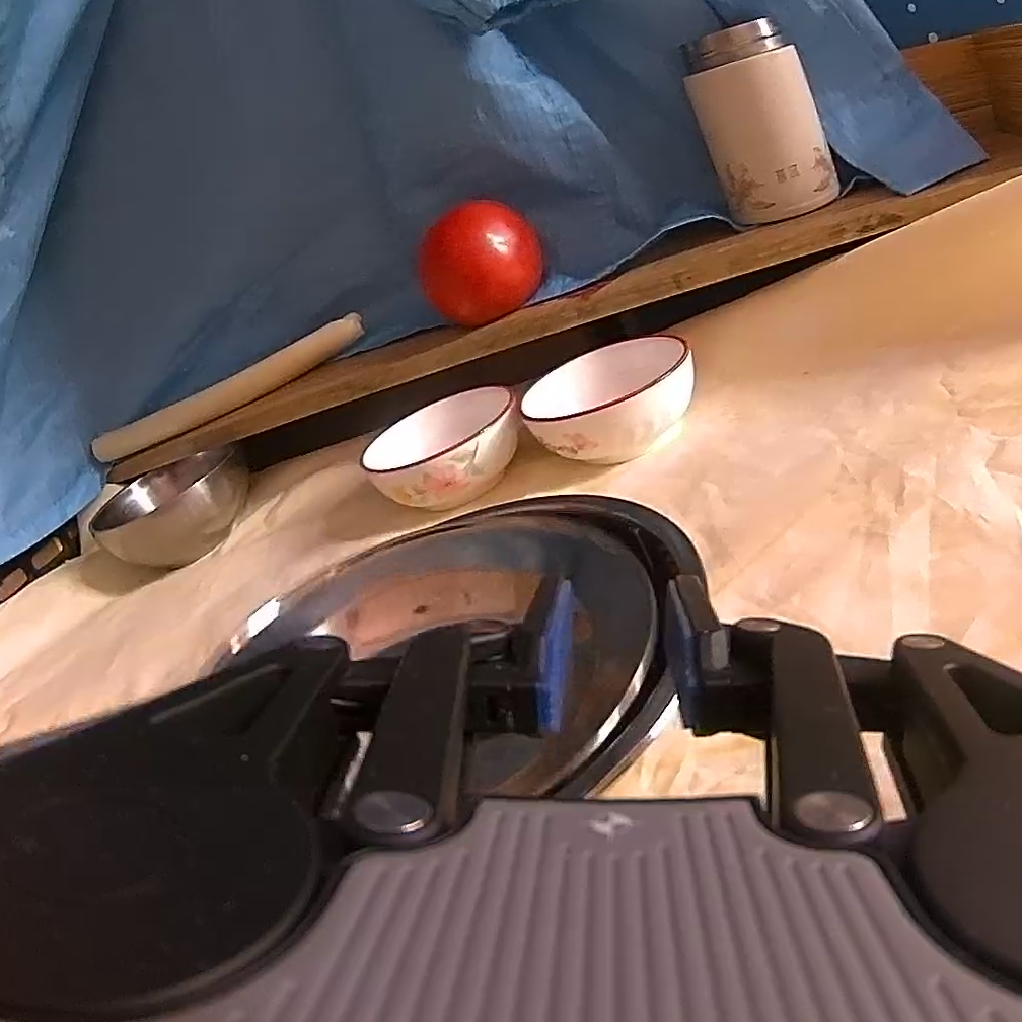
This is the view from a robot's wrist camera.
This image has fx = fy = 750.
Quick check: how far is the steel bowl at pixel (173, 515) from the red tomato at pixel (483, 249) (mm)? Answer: 250 mm.
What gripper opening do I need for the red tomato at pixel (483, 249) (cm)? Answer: 7.1 cm.
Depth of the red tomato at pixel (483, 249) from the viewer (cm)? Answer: 39.6 cm.
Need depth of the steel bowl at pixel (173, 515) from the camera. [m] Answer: 0.401 m.
